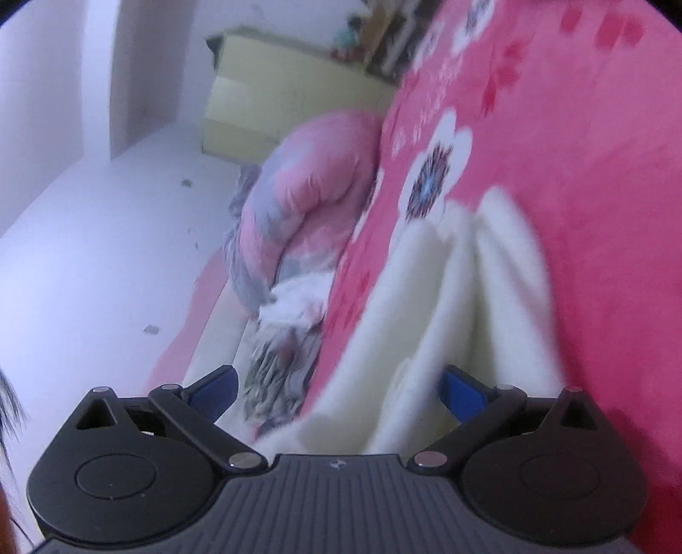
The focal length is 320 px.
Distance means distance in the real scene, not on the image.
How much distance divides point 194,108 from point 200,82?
0.274 meters

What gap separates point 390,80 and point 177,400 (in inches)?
87.49

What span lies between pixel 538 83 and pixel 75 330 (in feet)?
6.319

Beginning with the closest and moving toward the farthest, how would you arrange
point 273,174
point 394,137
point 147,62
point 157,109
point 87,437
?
point 87,437, point 394,137, point 273,174, point 147,62, point 157,109

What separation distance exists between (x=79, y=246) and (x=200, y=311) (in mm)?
996

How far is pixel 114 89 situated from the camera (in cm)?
155.6

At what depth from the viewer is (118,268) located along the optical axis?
155.3cm

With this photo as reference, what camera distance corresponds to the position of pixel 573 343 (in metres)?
0.122

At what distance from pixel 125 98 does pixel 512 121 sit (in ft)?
9.337

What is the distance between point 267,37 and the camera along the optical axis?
1716 millimetres

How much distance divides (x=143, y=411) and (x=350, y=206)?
32.77 inches

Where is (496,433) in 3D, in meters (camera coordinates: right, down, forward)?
(0.040, 0.035, 0.067)

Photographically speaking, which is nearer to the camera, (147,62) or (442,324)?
(442,324)

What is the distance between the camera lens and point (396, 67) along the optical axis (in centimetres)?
165.7

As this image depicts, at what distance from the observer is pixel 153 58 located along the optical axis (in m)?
1.883

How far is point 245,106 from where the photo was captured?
6.442 feet

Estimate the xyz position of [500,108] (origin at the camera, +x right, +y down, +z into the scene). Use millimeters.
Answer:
(173, -198, 267)

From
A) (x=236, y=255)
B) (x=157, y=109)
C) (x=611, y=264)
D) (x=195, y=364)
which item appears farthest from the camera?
(x=157, y=109)

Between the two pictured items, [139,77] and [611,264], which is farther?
[139,77]

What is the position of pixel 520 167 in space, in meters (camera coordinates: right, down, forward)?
(0.147, -0.101, 0.213)

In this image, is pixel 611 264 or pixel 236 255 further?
pixel 236 255

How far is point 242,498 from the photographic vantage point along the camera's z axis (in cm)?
4.7

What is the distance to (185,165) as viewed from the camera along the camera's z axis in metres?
2.201
